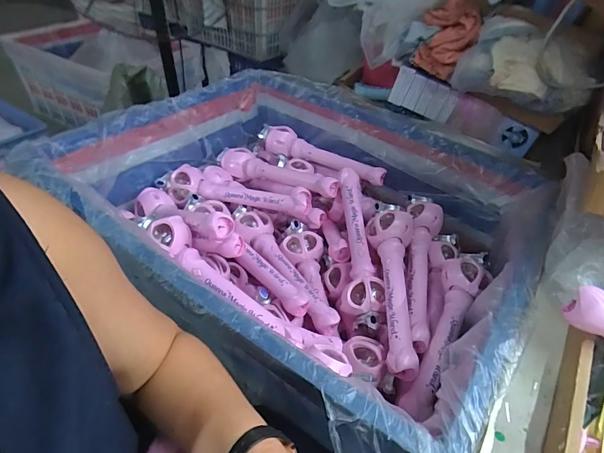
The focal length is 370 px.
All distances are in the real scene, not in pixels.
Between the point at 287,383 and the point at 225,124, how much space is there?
69.8 cm

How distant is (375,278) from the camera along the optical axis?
2.290ft

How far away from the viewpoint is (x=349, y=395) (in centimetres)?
37.2

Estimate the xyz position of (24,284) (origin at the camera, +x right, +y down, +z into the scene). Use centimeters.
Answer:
(-13.7, 2.9, 19.0)

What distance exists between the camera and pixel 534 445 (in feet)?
1.19

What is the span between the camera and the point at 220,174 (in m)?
0.93

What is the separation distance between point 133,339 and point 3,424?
0.11 meters

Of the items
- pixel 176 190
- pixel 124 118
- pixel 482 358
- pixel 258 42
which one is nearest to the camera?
pixel 482 358

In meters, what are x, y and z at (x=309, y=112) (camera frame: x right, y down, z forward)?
(0.020, -0.290, 0.945)

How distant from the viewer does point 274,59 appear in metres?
1.72

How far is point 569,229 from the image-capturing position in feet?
1.57

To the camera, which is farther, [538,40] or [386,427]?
[538,40]

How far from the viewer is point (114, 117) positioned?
73.4 cm

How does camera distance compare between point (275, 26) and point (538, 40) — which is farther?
point (275, 26)

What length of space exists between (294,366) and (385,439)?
4.42 inches

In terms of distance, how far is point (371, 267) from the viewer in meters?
0.72

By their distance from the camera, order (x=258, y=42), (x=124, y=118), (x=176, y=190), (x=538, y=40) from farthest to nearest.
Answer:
1. (x=258, y=42)
2. (x=176, y=190)
3. (x=124, y=118)
4. (x=538, y=40)

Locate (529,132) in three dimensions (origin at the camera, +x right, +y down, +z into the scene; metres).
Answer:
(0.491, -0.204, 0.777)

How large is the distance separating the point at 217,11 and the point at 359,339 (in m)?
1.60

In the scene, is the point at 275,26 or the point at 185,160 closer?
the point at 185,160

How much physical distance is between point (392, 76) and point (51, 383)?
35.01 inches

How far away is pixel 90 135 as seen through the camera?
0.72 m

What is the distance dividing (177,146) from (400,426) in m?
0.74
